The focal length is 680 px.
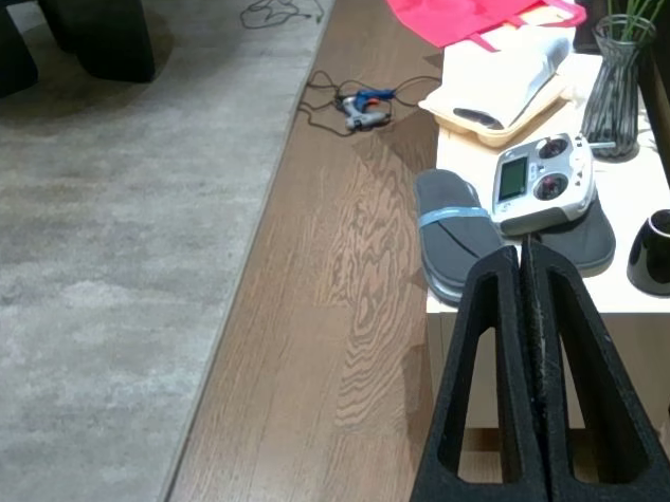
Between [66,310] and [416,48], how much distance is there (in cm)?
131.0

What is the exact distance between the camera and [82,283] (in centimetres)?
162.5

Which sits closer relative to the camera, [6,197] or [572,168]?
[572,168]

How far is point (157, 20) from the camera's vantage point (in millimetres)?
2525

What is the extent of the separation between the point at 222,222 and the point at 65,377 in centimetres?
49.6

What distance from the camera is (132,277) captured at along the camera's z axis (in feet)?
5.315

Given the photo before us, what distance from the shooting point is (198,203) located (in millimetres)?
1781

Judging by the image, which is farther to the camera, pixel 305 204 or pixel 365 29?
pixel 365 29

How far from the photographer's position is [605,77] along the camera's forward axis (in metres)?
1.042

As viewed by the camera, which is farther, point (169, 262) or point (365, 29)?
point (365, 29)

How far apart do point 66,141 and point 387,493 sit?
140.4cm

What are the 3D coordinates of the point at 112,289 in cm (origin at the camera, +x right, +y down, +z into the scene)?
(-47.7, 8.4, 160.0)

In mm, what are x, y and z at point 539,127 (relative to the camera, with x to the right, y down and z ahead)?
(357, -222, 1179)

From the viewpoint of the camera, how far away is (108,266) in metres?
1.654

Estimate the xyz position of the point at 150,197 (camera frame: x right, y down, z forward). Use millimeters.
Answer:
(-448, -134, 1818)

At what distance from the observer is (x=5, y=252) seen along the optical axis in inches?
68.40

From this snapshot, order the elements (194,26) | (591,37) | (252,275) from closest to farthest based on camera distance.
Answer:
(591,37) < (252,275) < (194,26)

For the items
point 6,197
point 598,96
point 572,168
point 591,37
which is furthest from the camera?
point 6,197

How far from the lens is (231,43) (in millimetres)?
2360

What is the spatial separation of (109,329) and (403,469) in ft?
2.316

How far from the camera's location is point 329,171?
181.2 centimetres

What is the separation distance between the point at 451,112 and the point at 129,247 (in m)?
0.884

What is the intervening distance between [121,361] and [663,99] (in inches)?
46.44
